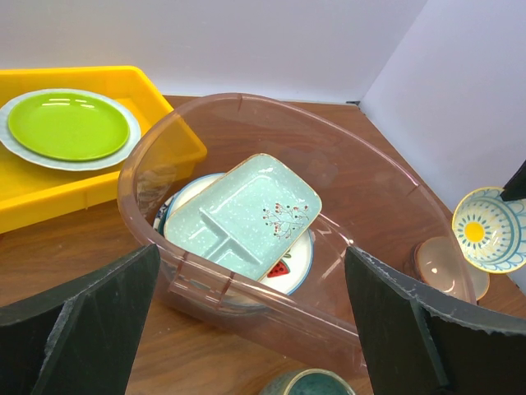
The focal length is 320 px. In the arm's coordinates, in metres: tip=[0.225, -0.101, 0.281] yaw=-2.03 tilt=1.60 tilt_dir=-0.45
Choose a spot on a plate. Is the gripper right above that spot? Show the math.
Plate: at (243, 222)
Going straight down, the gripper lands at: (169, 391)
Gap right in the image ≈ 0.052 m
Gap up in the image ≈ 0.195 m
Image right, in the arm's axes = (cos(yaw), sin(yaw)) = (cos(-2.03), sin(-2.03)) = (-0.443, -0.896)
Image up, in the arm's axes = (-sin(yaw), cos(yaw)) = (0.896, -0.443)
Move = gap right · image right + gap up · image up = 0.052 · (-0.443, -0.896) + 0.195 · (0.896, -0.443) = (0.152, -0.133) m
Target = tip + move = (0.225, -0.101) + (0.152, -0.133) = (0.377, -0.234) m
Distance to move = √(0.152² + (-0.133)²) = 0.202 m
Lined up (within 0.02 m)? 0.202 ≥ 0.02, so no
